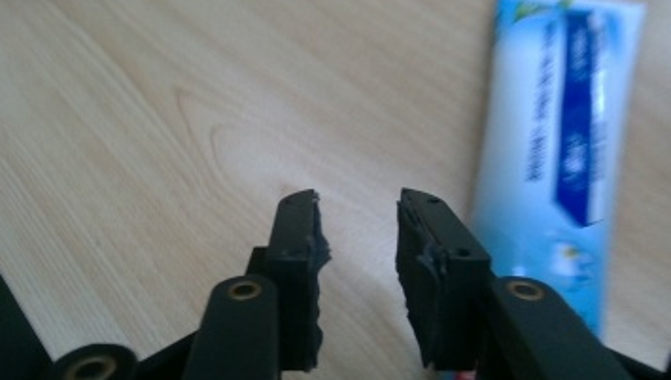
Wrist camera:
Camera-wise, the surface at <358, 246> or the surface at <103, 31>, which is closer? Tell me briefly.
It looks like the surface at <358, 246> is nearer.
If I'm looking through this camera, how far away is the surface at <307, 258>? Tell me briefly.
That's 74 millimeters.
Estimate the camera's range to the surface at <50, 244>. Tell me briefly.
I'd say 159 millimeters.
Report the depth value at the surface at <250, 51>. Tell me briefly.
That's 194 millimeters.
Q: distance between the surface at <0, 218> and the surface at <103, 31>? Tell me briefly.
104 millimeters or so.
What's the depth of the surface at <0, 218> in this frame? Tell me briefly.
I'd estimate 165 millimeters.
